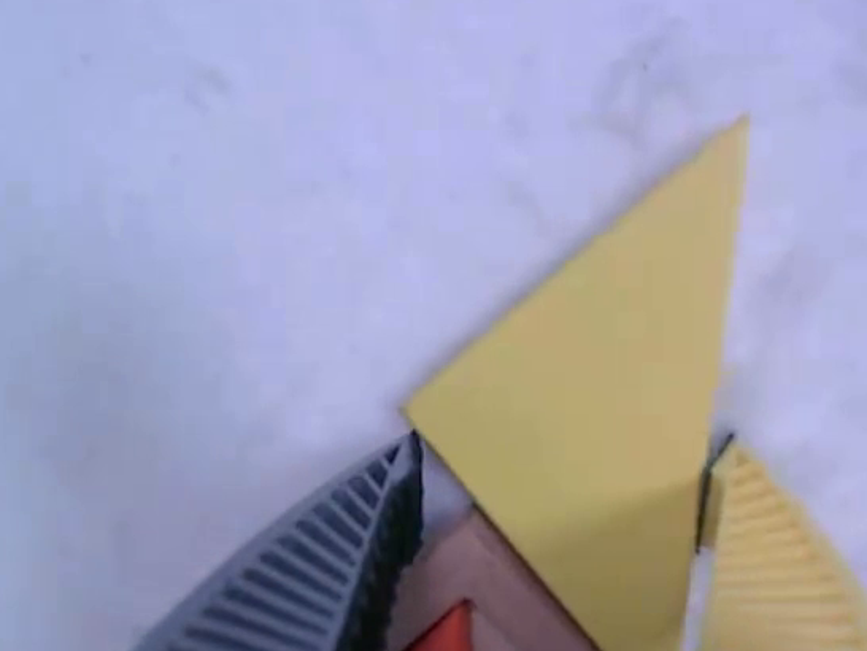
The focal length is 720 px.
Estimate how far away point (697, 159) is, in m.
0.107
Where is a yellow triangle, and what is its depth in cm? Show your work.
Pixel: (570, 416)
Edges: (433, 380), (708, 418)
Size in the image = √((708 - 433)² + (418 - 380)²) = 278 px
Actual size ≈ 4.4 cm
Distance = focal length · actual size / size in the image = 720 · 4.4 / 278 = 11.4 cm
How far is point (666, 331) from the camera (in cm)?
11.2
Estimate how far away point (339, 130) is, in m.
0.115
